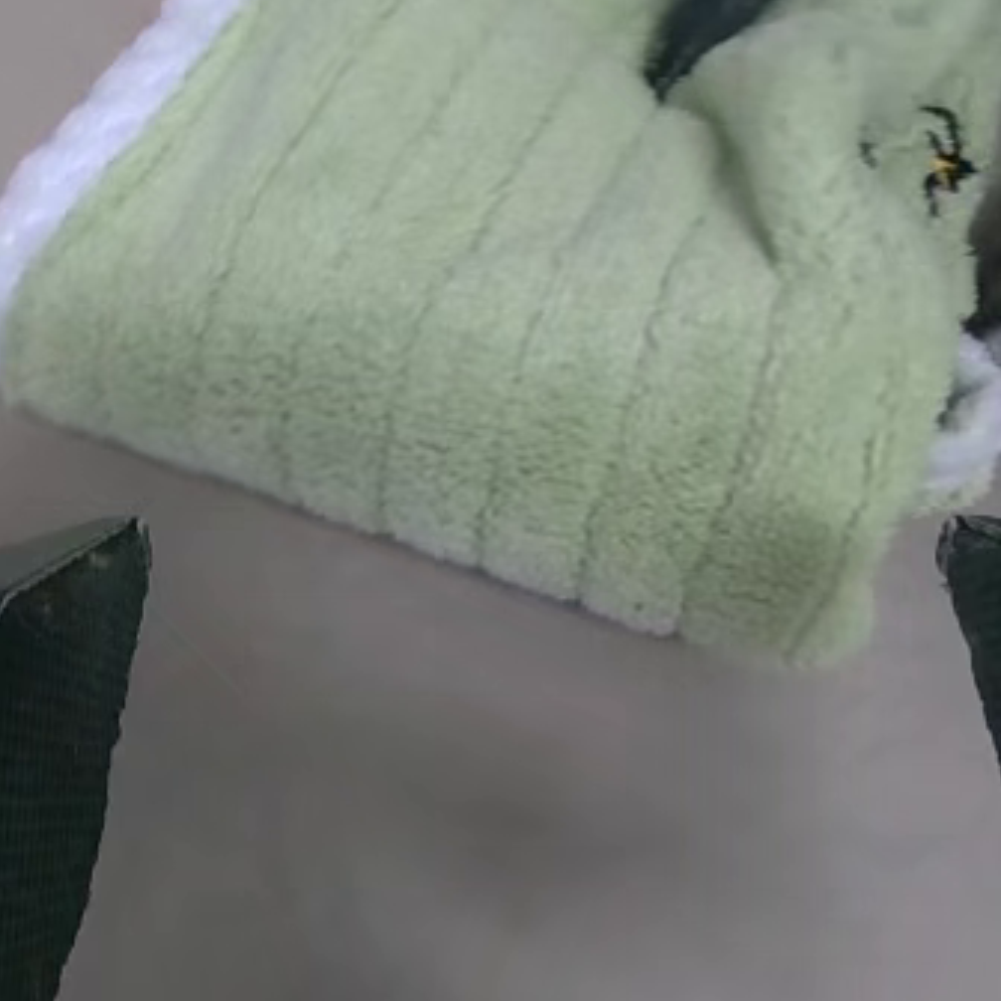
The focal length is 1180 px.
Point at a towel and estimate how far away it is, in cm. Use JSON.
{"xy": [379, 251], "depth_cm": 14.0}
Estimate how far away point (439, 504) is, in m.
0.143
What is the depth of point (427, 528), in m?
0.146
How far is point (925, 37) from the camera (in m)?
0.168
